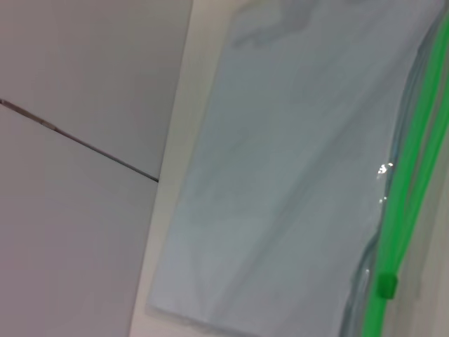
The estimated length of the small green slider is 15 mm.
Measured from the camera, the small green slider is 257 mm away.
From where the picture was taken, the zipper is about 280 mm away.
